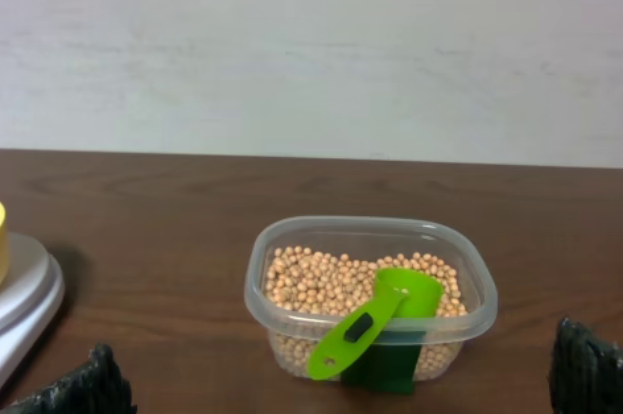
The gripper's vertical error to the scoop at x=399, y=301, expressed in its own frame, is 75 mm down.
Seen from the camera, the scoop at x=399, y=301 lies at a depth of 253 mm.
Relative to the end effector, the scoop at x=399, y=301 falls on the right.
